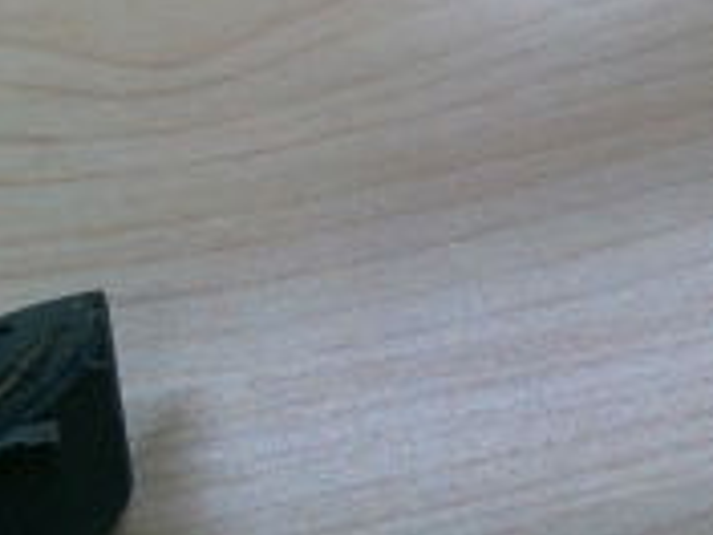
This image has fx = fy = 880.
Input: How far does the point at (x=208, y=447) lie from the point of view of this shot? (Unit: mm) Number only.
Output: 100
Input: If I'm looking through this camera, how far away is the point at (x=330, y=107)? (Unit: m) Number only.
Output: 0.120
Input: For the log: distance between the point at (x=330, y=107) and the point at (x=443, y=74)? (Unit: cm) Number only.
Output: 1.6
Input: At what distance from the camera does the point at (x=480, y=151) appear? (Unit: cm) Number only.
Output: 11.4
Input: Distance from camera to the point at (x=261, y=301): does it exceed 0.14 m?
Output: Nope.
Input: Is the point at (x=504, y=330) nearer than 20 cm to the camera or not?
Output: Yep.
